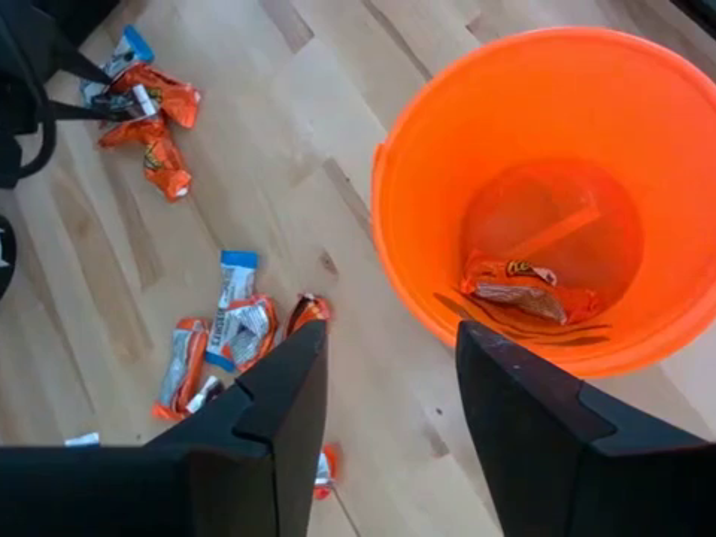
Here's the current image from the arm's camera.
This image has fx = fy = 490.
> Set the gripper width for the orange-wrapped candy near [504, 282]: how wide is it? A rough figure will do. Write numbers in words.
three centimetres
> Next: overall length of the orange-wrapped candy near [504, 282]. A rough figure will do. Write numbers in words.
eight centimetres
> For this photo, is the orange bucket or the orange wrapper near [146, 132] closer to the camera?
the orange bucket
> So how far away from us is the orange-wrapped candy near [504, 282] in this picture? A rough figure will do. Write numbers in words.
twenty-eight centimetres
